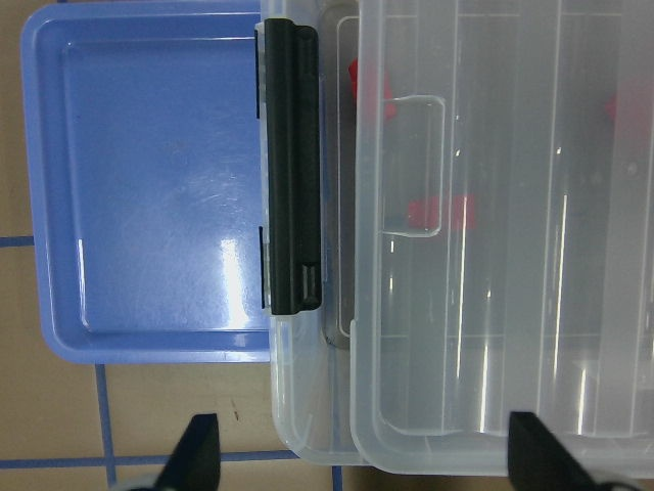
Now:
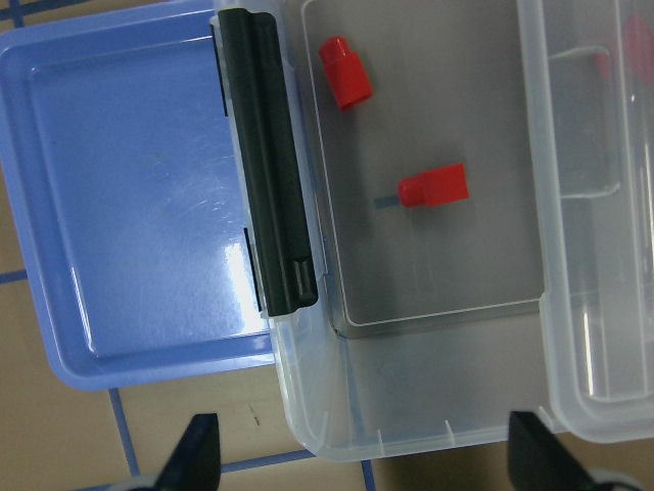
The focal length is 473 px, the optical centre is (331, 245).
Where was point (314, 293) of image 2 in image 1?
[317, 298]
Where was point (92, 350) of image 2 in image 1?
[85, 324]
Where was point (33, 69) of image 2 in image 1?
[69, 43]
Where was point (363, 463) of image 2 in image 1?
[333, 469]
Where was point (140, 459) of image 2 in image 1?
[116, 438]
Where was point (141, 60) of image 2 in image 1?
[176, 51]
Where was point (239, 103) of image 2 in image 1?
[273, 108]
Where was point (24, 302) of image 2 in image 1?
[25, 268]
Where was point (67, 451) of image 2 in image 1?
[45, 421]
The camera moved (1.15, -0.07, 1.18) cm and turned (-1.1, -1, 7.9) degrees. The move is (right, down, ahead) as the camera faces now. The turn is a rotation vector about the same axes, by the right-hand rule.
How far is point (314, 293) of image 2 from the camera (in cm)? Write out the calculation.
Match in image 1: (317, 298)
Lens distortion: small
Without the rotation = (317, 298) rotated by (1.1, 1, -7.9) degrees = (332, 290)
Shift in x = 332 - 314 = 18 px
Pixels from centre = 332 - 331 = 1 px
Depth = (focal length * move right - pixels from centre * move ahead) / shift = (473 * 1.15 - 1 * 1.18) / 18 = (543.95 - 1.18) / 18 = 542.77 / 18 = 30.2 cm
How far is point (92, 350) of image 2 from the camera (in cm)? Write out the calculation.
Match in image 1: (85, 324)
Lens distortion: small
Without the rotation = (85, 324) rotated by (1.1, 1, -7.9) degrees = (109, 346)
Shift in x = 109 - 92 = 17 px
Pixels from centre = 109 - 331 = -222 px
Depth = (focal length * move right - pixels from centre * move ahead) / shift = (473 * 1.15 - (-222) * 1.18) / 17 = (543.95 - (-261.96)) / 17 = 805.91 / 17 = 47.4 cm
